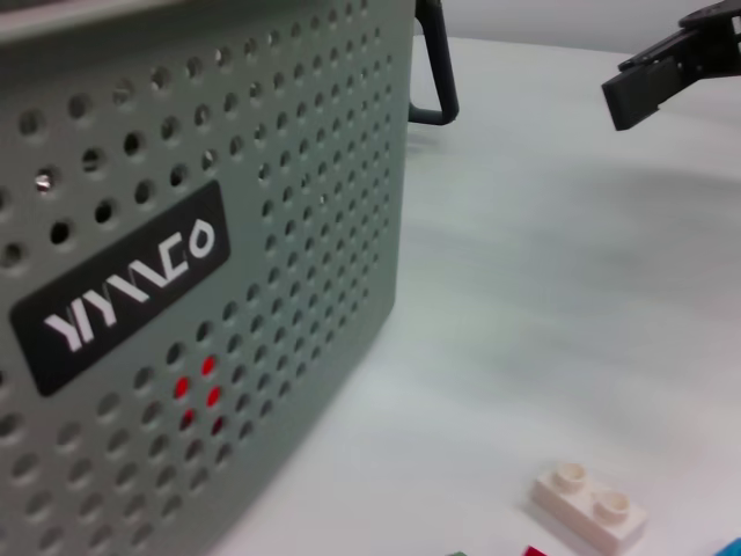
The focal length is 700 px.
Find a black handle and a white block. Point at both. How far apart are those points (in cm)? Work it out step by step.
Black handle: at (438, 37), depth: about 45.4 cm
White block: at (600, 514), depth: about 21.4 cm
Offset across the image: about 22.8 cm
Depth offset = 45.4 - 21.4 = 24.0 cm
Straight-line distance = sqrt(offset across the image^2 + depth offset^2) = sqrt(22.8^2 + 24.0^2) = 33.1 cm
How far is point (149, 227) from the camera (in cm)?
14.7
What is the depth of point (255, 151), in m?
0.17
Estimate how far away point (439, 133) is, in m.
0.53
